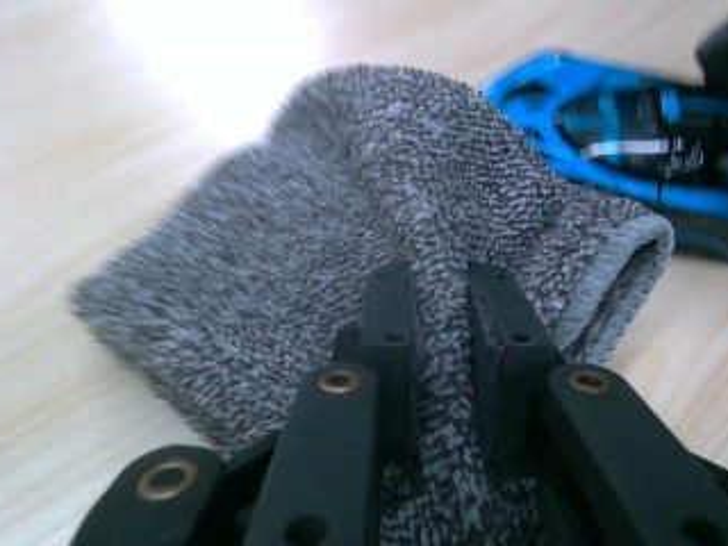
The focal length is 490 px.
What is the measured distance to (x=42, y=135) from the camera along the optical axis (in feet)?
0.60

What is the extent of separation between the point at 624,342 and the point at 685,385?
0.02m

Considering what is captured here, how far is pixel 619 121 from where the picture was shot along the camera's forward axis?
0.496 feet

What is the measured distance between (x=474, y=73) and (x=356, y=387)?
177 mm

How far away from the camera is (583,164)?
146mm

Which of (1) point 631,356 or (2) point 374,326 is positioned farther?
(1) point 631,356

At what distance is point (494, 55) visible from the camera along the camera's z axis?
0.21 meters

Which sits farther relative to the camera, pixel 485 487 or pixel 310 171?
pixel 310 171

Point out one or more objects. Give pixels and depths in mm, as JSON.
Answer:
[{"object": "grey sock", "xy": [362, 228], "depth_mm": 98}]

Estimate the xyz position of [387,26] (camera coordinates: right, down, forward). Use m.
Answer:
(0.011, -0.111, 0.220)

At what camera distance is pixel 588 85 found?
0.16 m

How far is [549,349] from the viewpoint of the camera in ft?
0.22

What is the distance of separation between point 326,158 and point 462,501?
0.244 feet

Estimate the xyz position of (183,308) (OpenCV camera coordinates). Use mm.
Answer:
(-34, 7, 94)

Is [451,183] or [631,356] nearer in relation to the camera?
[451,183]

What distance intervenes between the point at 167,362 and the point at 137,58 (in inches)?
6.61

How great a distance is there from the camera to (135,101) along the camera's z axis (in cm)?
19.4

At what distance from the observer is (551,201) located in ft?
0.32
